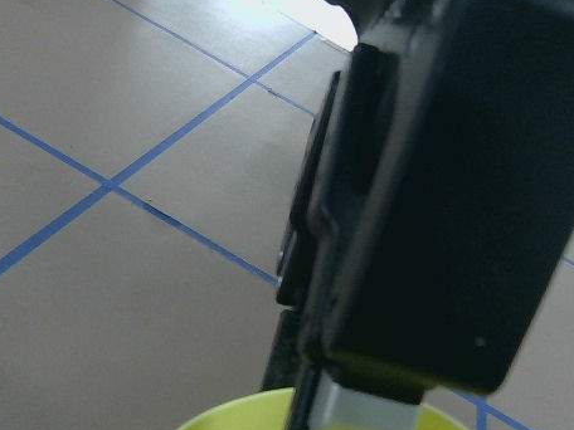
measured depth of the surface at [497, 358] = 9.6cm
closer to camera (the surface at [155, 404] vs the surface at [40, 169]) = the surface at [155, 404]
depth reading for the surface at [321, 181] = 13.1cm
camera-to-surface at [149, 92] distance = 71.2cm
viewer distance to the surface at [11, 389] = 35.1cm
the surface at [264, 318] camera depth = 49.8cm
